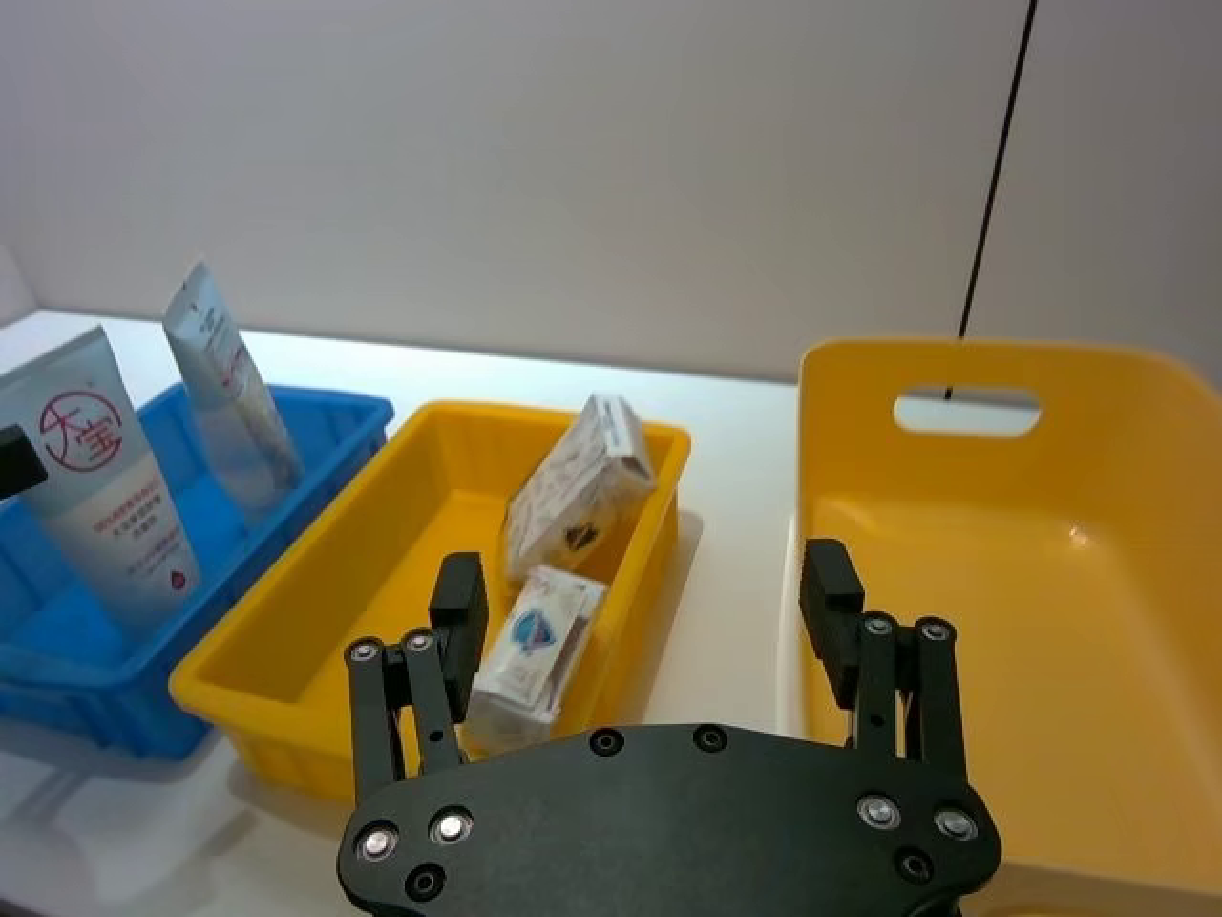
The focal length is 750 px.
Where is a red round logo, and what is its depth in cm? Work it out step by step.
Pixel: (83, 432)
Edges: (81, 392), (81, 470)
Span in the image = 470 − 392 = 78 px
Actual span ≈ 3.6 cm
Depth = focal length × actual span / span in the image = 750 × 3.6 / 78 = 34.6 cm
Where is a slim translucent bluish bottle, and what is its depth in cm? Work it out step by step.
Pixel: (230, 384)
Edges: (191, 408), (261, 377)
Span in the image = √((261 − 191)² + (408 − 377)²) = 77 px
Actual span ≈ 4.5 cm
Depth = focal length × actual span / span in the image = 750 × 4.5 / 77 = 43.8 cm
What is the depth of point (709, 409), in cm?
59.8
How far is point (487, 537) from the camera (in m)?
0.48
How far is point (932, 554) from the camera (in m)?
0.45
